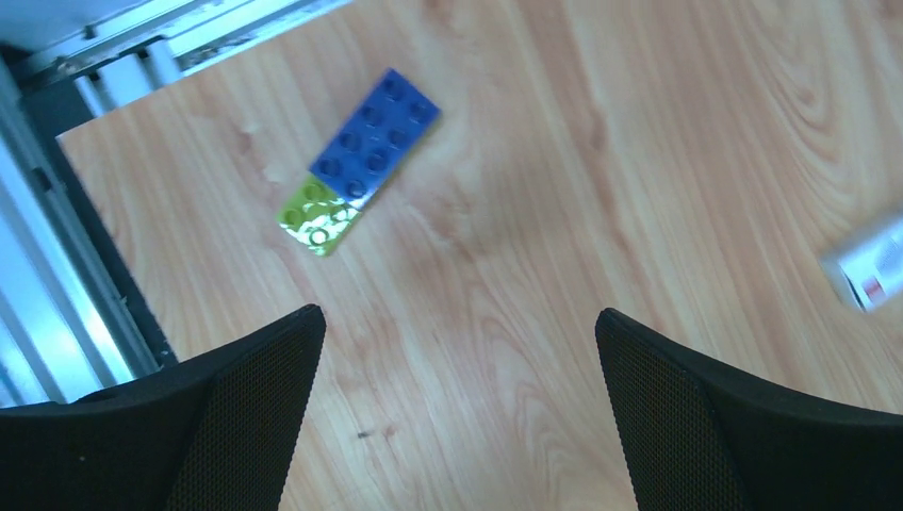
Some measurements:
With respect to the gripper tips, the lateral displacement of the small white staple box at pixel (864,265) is 8.4 in right.
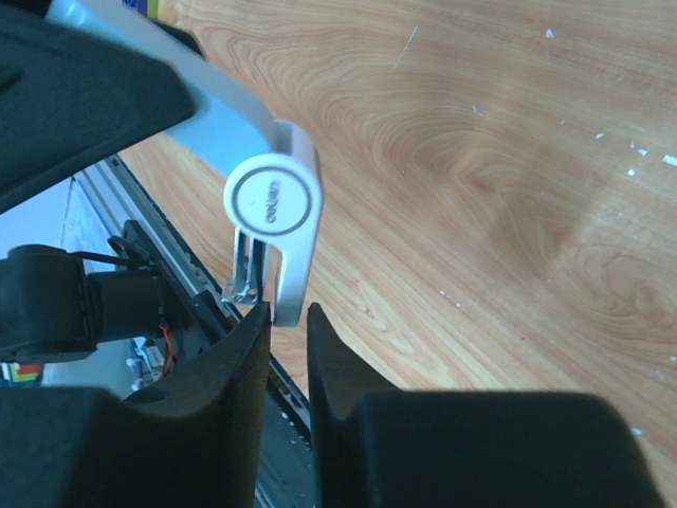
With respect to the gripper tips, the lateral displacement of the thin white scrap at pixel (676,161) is 5.2 in right.
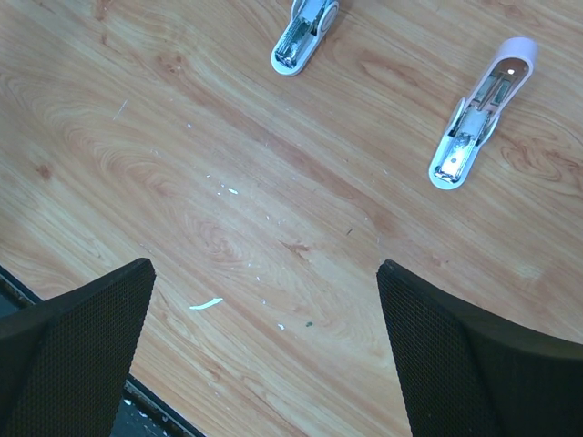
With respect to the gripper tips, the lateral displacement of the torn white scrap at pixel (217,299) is 2.0 in left.
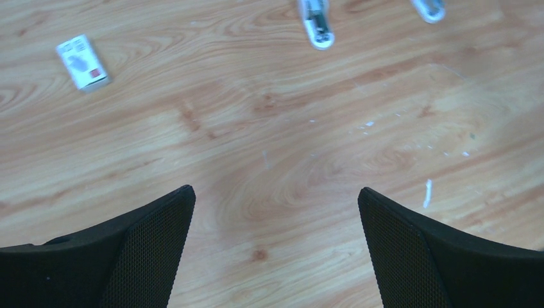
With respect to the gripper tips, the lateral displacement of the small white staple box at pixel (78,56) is 8.5 in left.
